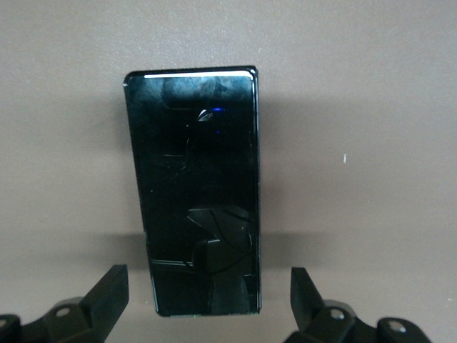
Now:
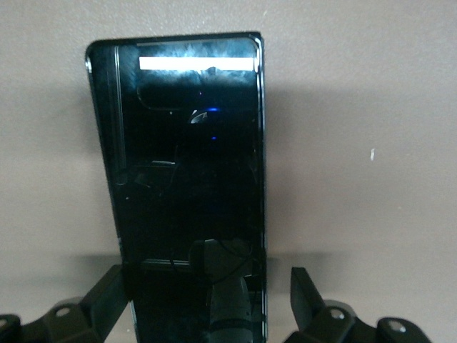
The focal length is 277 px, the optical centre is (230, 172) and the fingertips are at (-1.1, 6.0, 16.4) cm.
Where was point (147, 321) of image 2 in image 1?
[164, 291]
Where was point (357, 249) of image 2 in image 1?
[335, 232]
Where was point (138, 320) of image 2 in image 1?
[157, 291]
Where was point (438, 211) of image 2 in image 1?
[400, 204]
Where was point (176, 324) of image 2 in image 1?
[188, 294]
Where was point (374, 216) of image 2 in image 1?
[348, 207]
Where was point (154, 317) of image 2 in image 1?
[170, 288]
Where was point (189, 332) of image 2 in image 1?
[197, 300]
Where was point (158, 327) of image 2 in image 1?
[173, 297]
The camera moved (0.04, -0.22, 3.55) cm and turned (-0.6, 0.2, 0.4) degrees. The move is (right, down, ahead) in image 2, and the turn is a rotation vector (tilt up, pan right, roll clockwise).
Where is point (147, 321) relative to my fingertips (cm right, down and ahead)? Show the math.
In image 1: (164, 291)
Lens distortion: small
Without the rotation = (164, 291) rotated by (0.6, -0.2, -0.4) degrees = (164, 288)
Disparity in y = 288 − 321 = -33 px
Pixels from centre = 288 − 172 = 116 px
Depth = (focal length × move down − pixels from centre × move ahead) ÷ disparity = (277 × (-0.22) − 116 × 3.55) ÷ (-33) = (-60.94 − 411.8) ÷ (-33) = -472.74 ÷ (-33) = 14.3 cm
Right of the camera = (x − centre x) × depth ÷ focal length = (147 − 230) × 14.3 ÷ 277 = -4.3 cm
Down from the camera = (y − centre y) × depth ÷ focal length = (321 − 172) × 14.3 ÷ 277 = 7.7 cm
From the fingertips = (right, down, depth) − fingertips = (-4.3, 7.7, 14.3) − (-1.1, 6.0, 16.4) = (-3.2, 1.7, -2.1) cm
Between the fingers? maybe
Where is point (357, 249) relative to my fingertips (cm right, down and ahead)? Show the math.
In image 1: (335, 232)
Lens distortion: small
Without the rotation = (335, 232) rotated by (0.6, -0.2, -0.4) degrees = (334, 228)
Disparity in x = 334 − 357 = -23 px
Pixels from centre = 334 − 230 = 104 px
Depth = (focal length × move right − pixels from centre × move ahead) ÷ disparity = (277 × 0.04 − 104 × 3.55) ÷ (-23) = (11.08 − 369.2) ÷ (-23) = -358.12 ÷ (-23) = 15.6 cm
Right of the camera = (x − centre x) × depth ÷ focal length = (357 − 230) × 15.6 ÷ 277 = 7.2 cm
Down from the camera = (y − centre y) × depth ÷ focal length = (249 − 172) × 15.6 ÷ 277 = 4.3 cm
From the fingertips = (right, down, depth) − fingertips = (7.2, 4.3, 15.6) − (-1.1, 6.0, 16.4) = (8.3, -1.7, -0.8) cm
Between the fingers? no
